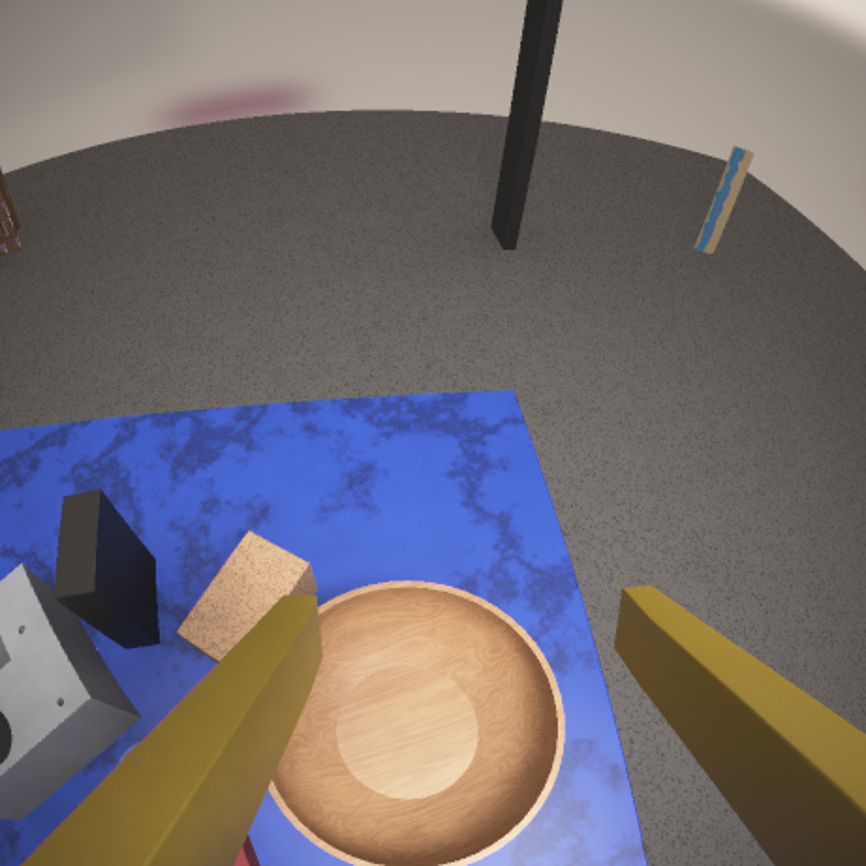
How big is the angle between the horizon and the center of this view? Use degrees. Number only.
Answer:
50
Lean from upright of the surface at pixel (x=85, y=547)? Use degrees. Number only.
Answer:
88
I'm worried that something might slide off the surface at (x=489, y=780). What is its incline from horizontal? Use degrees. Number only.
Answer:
32
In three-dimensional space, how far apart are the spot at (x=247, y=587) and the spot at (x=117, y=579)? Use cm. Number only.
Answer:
8.3
